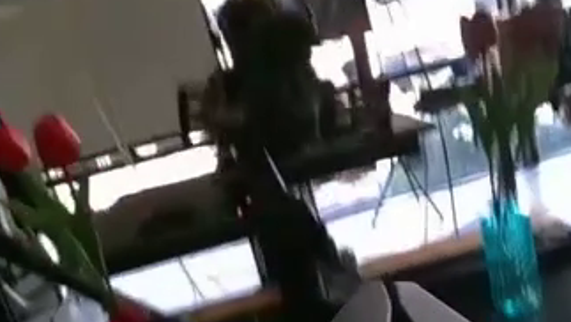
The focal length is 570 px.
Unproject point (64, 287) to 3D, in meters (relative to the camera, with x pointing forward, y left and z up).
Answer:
(0.691, 0.257, -0.149)

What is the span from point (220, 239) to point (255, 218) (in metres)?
0.45

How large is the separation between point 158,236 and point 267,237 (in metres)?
0.48

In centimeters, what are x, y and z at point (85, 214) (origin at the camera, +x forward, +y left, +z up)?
(53.7, 17.9, -5.0)

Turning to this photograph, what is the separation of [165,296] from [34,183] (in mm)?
470

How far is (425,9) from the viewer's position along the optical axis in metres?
3.43

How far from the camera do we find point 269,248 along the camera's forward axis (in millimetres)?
704

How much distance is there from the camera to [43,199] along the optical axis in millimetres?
544

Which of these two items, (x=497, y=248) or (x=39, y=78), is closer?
(x=497, y=248)

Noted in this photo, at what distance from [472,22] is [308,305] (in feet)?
1.29

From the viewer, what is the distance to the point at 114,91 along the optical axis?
3.22 m

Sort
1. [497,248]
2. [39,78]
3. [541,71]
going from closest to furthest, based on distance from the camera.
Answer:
[541,71], [497,248], [39,78]

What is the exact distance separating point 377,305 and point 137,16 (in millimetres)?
3318

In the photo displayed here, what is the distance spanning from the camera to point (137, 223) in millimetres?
1213

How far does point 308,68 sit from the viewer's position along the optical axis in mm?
509

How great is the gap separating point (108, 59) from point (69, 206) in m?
2.82

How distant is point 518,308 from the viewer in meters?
0.61

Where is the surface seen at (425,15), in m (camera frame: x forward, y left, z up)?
(3.429, -0.840, 0.867)

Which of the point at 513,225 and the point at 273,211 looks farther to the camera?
the point at 273,211

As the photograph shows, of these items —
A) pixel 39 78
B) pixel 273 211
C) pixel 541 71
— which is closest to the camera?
pixel 541 71

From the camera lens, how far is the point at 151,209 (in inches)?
49.41

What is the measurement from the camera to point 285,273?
0.72 m
